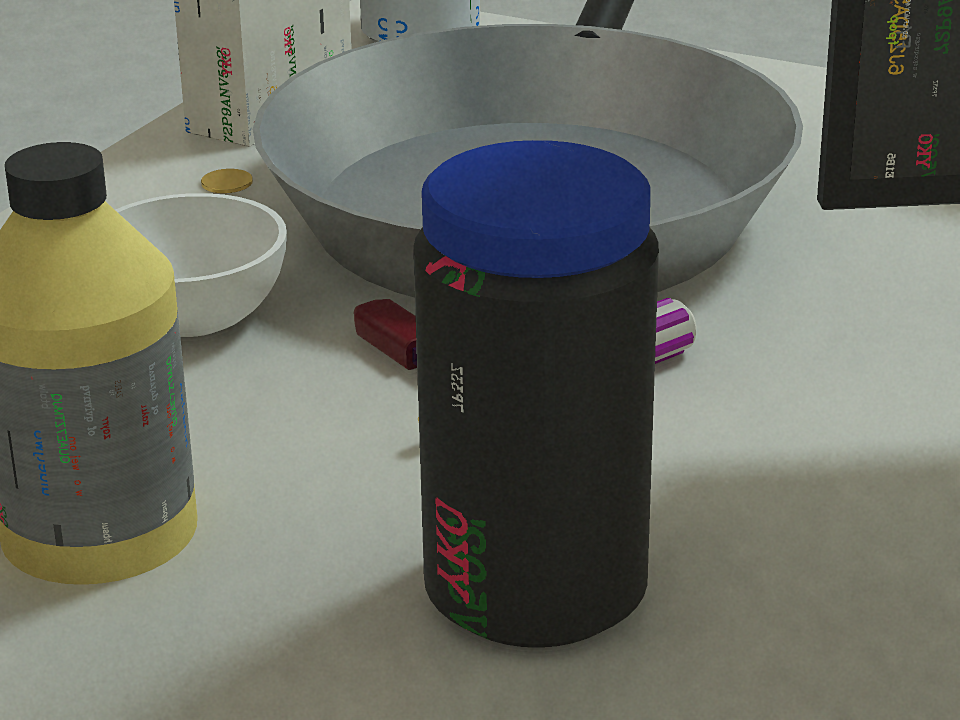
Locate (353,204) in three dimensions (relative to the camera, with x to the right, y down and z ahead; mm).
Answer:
(-57, -70, 916)

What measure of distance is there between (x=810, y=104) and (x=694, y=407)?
308 millimetres

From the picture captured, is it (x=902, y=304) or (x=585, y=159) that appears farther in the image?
(x=902, y=304)

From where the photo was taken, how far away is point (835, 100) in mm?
695

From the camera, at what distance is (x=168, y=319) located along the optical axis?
65.0 cm

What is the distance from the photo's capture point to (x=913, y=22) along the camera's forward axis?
683mm

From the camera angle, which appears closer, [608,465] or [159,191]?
[608,465]

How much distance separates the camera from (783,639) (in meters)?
0.640

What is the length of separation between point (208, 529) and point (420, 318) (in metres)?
0.140

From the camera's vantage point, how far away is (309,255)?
880mm

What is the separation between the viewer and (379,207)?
2.994 ft

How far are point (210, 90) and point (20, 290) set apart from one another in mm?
369

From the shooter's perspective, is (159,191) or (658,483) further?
(159,191)

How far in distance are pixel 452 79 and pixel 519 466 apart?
428mm

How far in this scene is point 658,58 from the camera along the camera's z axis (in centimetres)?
97.8

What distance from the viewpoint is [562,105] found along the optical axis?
99.4 cm

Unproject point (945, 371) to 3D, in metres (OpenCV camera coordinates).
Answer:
(0.179, 0.004, 0.786)
